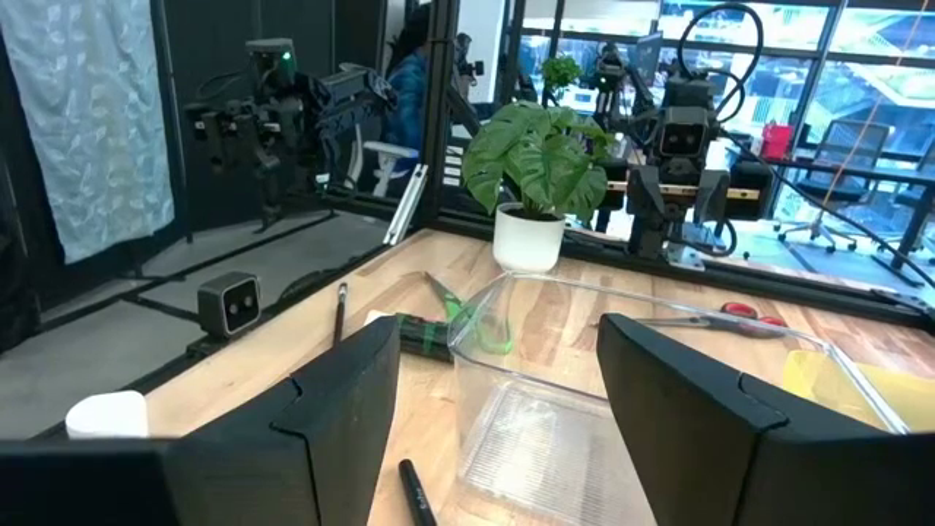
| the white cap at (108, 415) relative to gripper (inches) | 6.2 to the left, 2.8 down, 2.5 forward |
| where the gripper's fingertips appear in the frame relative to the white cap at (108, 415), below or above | above |
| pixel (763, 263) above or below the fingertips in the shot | above |
